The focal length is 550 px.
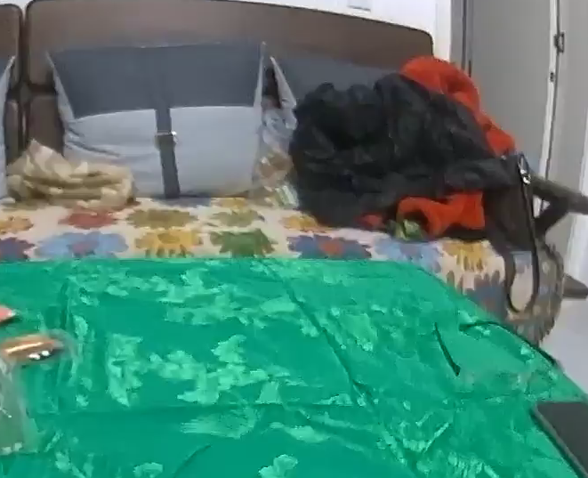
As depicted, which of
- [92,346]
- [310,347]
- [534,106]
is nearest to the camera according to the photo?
[92,346]

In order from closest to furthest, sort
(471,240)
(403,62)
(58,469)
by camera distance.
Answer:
(58,469) → (471,240) → (403,62)

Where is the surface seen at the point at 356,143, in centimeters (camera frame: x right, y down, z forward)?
(15.8, -23.3, 133.6)

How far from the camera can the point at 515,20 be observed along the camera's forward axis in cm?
238.6

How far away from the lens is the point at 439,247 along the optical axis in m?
1.233

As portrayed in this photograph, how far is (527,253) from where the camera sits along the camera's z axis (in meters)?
1.301

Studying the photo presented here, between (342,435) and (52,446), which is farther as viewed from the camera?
(342,435)

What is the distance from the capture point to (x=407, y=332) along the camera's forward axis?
1.874 feet

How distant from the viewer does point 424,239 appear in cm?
124.2

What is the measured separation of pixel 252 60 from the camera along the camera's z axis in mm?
1517

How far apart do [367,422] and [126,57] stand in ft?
4.245

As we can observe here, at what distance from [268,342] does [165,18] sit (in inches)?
50.55

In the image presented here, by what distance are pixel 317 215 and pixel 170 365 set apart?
937 mm

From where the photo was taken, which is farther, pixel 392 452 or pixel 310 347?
pixel 310 347

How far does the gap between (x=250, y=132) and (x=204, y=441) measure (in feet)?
3.960

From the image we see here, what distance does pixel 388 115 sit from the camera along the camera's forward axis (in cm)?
132.9

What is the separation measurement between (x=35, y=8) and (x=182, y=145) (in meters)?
0.615

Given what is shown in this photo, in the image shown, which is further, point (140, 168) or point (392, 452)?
point (140, 168)

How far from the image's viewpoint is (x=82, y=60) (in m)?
1.384

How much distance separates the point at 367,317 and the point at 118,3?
1283mm

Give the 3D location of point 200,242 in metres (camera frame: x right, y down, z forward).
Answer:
(-0.175, 0.007, 1.032)

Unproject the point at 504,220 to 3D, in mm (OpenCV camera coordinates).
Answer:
(540, -70, 1336)

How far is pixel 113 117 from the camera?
53.54 inches
